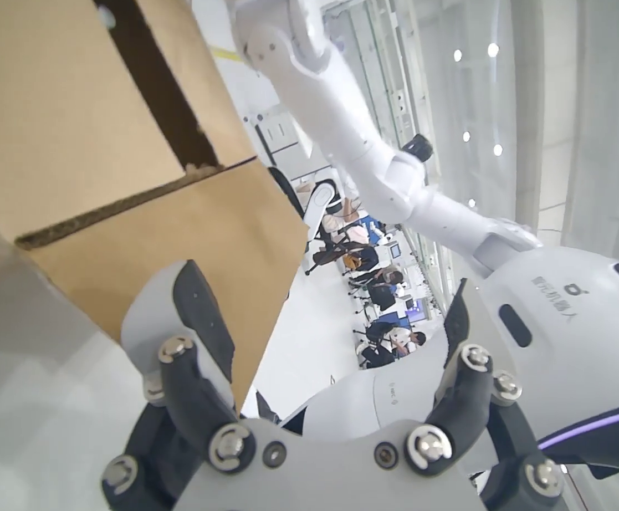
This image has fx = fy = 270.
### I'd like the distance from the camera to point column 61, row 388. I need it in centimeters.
Roughly 20.3cm

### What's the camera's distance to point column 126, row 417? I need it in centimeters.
Roughly 23.8cm

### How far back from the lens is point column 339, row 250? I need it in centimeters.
Roughly 306.1cm

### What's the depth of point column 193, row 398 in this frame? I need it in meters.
Roughly 0.067m

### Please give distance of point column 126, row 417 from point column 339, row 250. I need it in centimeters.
Roughly 287.9cm

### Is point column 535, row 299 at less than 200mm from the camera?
No

